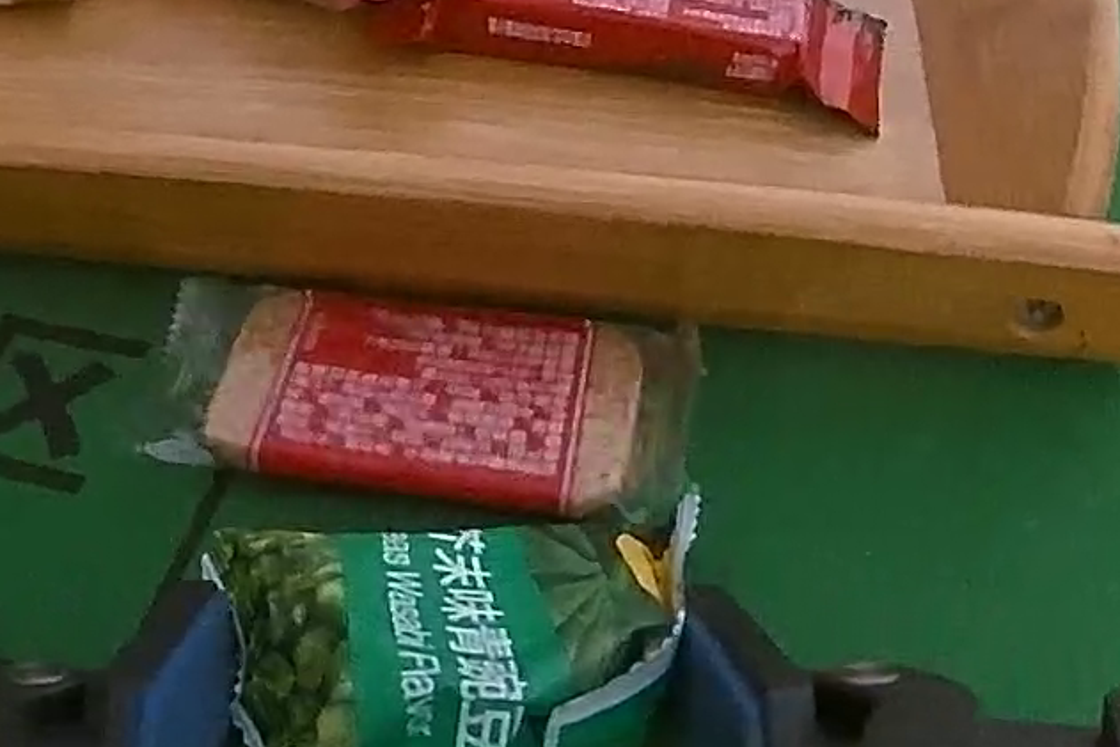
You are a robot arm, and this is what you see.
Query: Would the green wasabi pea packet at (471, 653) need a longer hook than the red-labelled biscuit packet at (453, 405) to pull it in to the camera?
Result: No.
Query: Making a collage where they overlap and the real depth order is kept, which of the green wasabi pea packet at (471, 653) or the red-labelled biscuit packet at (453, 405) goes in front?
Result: The green wasabi pea packet.
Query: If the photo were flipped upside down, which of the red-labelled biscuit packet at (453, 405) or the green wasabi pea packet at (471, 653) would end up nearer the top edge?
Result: The green wasabi pea packet.
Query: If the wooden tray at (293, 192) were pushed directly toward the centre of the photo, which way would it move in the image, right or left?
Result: Right.
